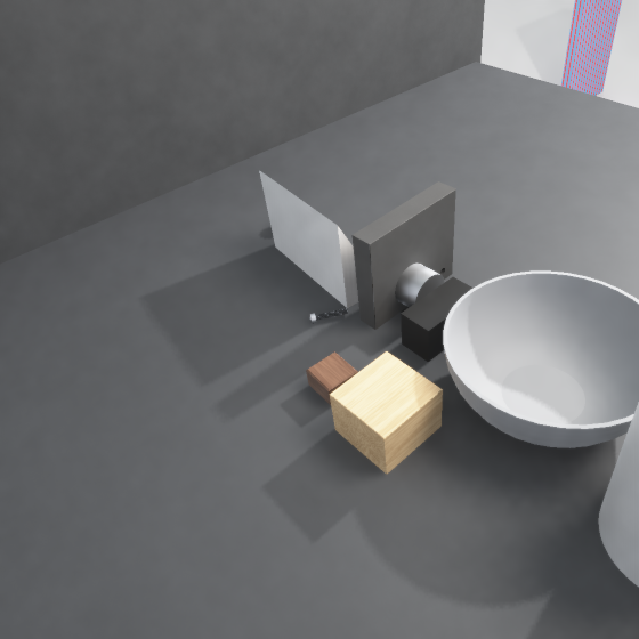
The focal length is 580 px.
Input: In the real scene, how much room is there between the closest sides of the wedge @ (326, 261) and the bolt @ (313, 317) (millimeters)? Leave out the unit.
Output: 6
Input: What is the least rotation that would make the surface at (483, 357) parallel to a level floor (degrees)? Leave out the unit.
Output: 43
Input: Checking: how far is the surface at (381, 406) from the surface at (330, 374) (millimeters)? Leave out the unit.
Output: 72
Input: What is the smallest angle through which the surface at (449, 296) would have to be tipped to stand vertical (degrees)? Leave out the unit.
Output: 90
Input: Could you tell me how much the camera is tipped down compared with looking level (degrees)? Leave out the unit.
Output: 42
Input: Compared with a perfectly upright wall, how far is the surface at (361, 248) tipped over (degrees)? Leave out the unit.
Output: 1
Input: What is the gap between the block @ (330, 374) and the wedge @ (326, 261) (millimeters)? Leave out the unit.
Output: 77
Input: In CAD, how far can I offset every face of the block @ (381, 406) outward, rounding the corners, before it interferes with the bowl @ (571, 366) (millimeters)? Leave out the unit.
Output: 10
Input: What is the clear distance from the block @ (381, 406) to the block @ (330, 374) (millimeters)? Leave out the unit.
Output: 18
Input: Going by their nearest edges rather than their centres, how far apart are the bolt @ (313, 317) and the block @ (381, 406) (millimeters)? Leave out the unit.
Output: 97
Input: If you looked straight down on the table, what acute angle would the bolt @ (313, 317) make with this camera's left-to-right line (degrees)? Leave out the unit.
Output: 11
